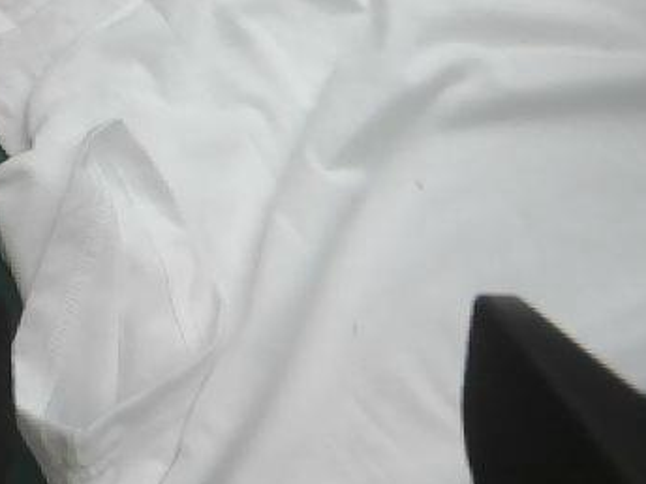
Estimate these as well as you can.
- Give me the range from the camera to point (160, 237). (in mm)
= 411
- Give me the range from the camera to point (239, 415). (in mm)
= 385
- Give me the range from the camera to the sleeve seen at (106, 259). (in mm)
= 399
- Give me the range from the camera to point (111, 269). (in mm)
= 399
- Give me the range from the camera to point (21, 15). (in mm)
= 444
- Give me the range from the camera to point (96, 222). (in mm)
= 401
- From where this photo was taken, how far away is point (451, 310)? (in mm)
= 436
